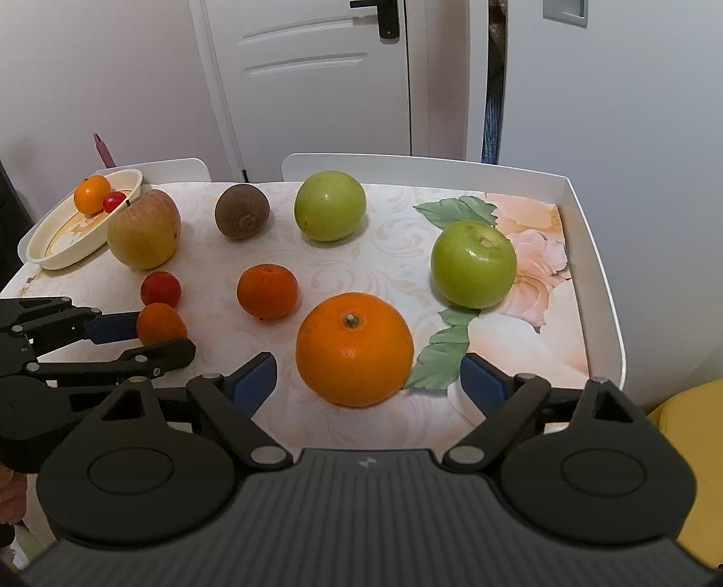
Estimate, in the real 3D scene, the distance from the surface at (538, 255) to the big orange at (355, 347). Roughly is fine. 17 centimeters
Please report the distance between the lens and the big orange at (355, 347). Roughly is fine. 15 centimeters
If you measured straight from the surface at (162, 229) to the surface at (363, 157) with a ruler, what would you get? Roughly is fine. 19 centimeters
